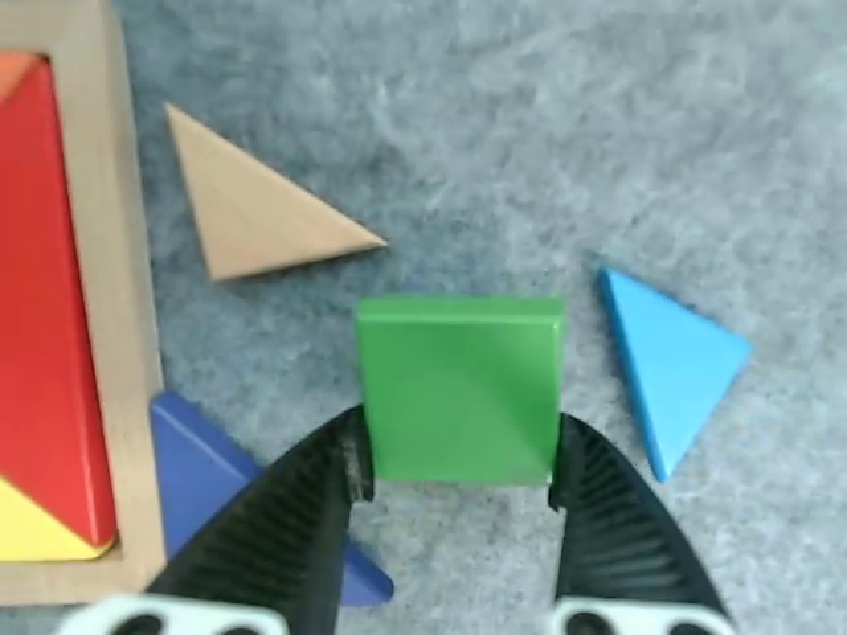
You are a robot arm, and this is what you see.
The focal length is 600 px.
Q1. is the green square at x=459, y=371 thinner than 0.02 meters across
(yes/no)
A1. no

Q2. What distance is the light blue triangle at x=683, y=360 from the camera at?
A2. From where the picture was taken, the light blue triangle at x=683, y=360 is about 0.122 meters away.

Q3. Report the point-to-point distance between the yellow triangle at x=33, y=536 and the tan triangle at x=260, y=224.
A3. The yellow triangle at x=33, y=536 and the tan triangle at x=260, y=224 are 0.081 meters apart.

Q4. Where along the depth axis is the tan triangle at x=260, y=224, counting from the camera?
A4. Along the camera's viewing axis, the tan triangle at x=260, y=224 is 0.113 meters out.

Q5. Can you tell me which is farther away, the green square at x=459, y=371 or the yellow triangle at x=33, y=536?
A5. For the green square at x=459, y=371 versus the yellow triangle at x=33, y=536, the deeper object is the yellow triangle.

